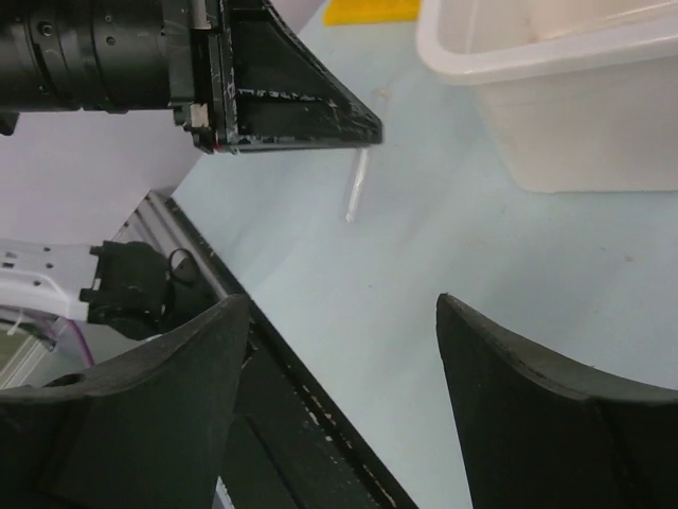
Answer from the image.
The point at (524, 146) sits 0.298m from the camera.
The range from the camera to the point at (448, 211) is 0.400m.
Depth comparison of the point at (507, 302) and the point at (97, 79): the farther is the point at (507, 302).
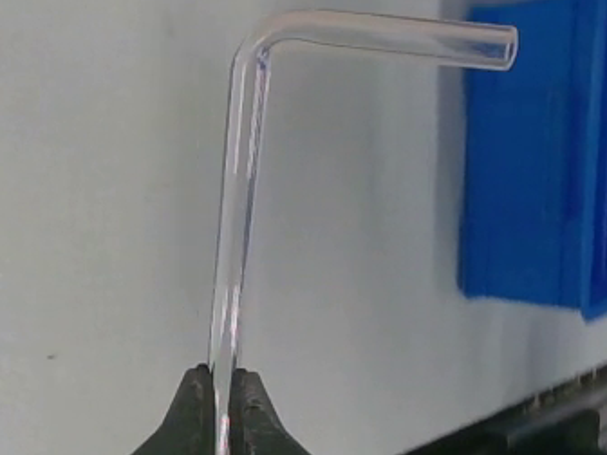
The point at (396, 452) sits 0.445m from the camera.
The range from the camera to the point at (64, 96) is 0.263m.
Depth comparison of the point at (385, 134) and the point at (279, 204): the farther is the point at (385, 134).
